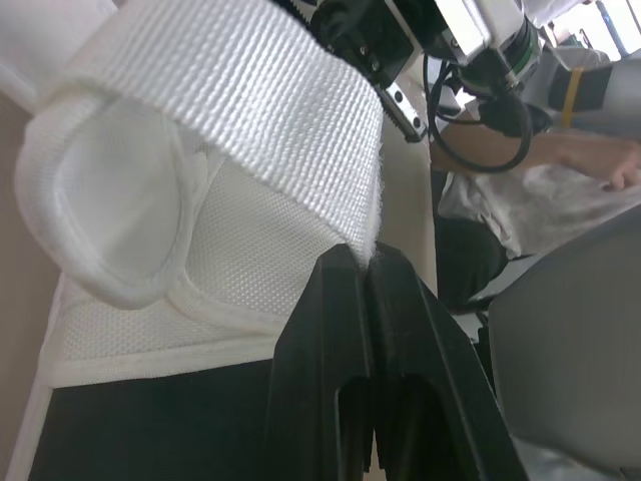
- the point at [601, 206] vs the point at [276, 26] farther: The point at [601, 206].
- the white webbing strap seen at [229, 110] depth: 63 mm.
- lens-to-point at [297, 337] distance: 63 mm.
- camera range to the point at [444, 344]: 62 mm.
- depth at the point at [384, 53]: 195 mm.
